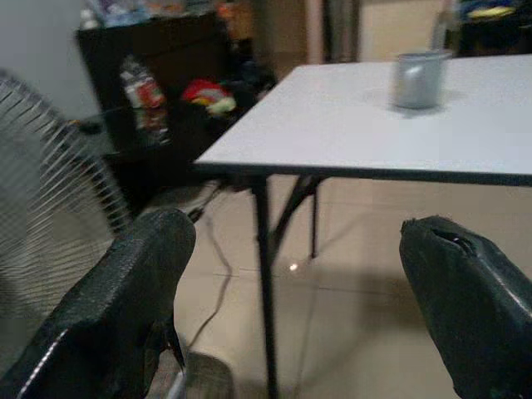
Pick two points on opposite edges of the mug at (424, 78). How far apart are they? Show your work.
Physical span ≈ 7.3 cm
Edges: (395, 76), (442, 80)
Apparent span = √((442 - 395)² + (80 - 76)²) = 47 px
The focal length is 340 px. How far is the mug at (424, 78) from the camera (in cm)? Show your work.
Depth = focal length · physical span / apparent span = 340 · 7.3 / 47 = 52.8 cm
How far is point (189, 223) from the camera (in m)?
0.102
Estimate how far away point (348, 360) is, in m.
0.853
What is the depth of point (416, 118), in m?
0.491
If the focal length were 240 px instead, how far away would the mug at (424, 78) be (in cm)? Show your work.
Depth = focal length · physical span / apparent span = 240 · 7.3 / 47 = 37.3 cm
